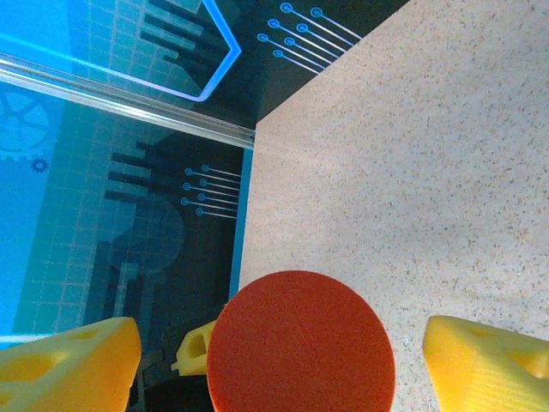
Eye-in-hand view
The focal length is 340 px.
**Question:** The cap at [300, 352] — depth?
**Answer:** 9.1 centimetres

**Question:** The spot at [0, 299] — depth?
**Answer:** 60.6 centimetres

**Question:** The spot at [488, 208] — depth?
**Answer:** 29.8 centimetres

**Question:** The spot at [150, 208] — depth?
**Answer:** 75.8 centimetres

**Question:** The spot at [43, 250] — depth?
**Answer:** 64.8 centimetres

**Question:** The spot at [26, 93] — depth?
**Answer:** 67.3 centimetres

